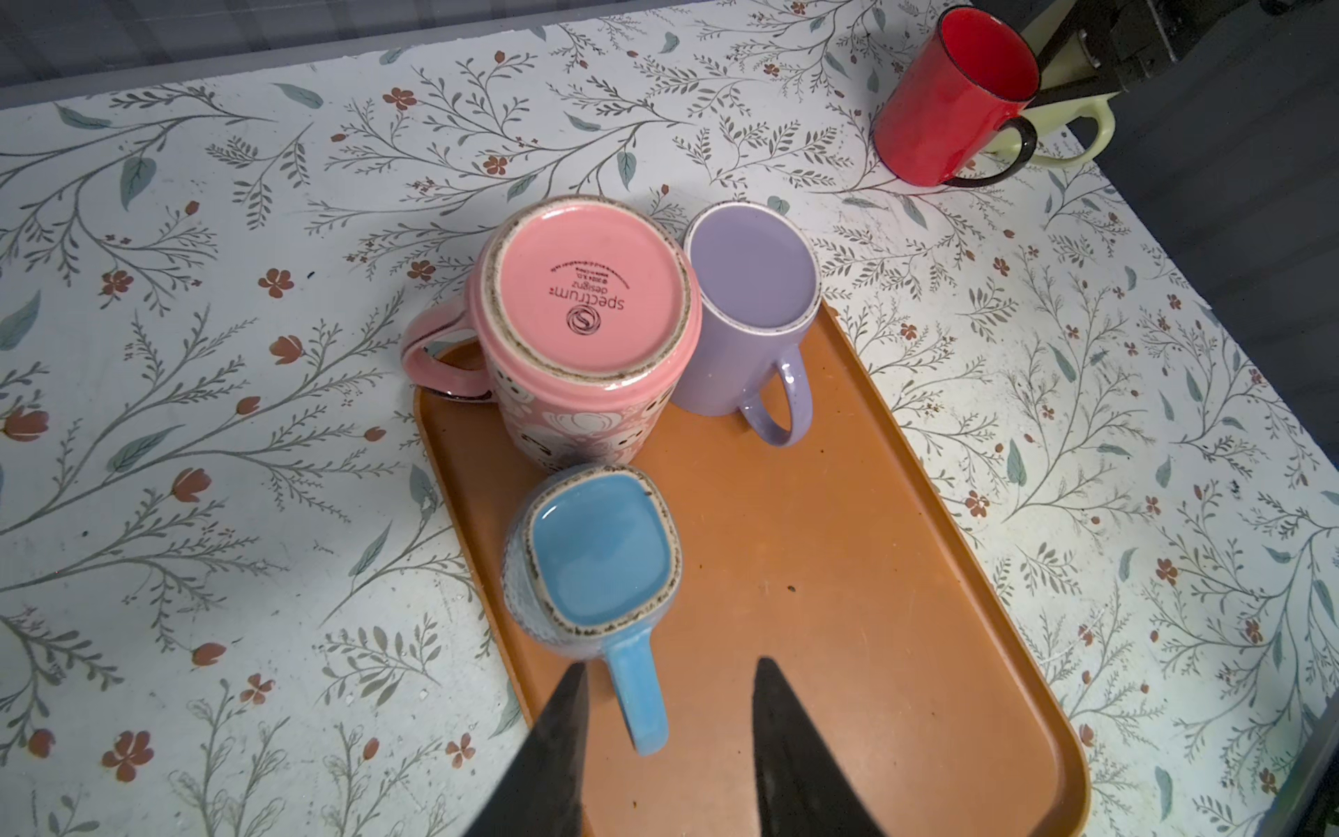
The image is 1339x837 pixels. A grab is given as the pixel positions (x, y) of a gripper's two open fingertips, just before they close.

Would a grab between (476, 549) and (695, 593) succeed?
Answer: Yes

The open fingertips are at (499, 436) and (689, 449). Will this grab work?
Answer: No

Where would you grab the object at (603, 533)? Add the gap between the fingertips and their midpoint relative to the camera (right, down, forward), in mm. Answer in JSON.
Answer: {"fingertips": [[515, 650], [686, 575]], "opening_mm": 69, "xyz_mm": [-25, 69, 180]}

